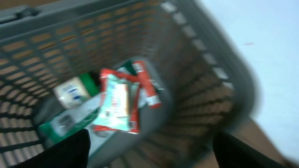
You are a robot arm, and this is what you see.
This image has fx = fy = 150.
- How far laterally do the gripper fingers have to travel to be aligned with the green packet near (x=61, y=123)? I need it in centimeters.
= left: 22.2
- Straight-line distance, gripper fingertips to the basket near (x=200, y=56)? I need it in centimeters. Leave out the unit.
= 26.2
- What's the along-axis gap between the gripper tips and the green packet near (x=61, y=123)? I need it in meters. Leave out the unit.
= 0.222
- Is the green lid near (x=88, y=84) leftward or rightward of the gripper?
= left
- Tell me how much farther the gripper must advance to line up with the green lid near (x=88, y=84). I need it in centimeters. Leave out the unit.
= 25.9
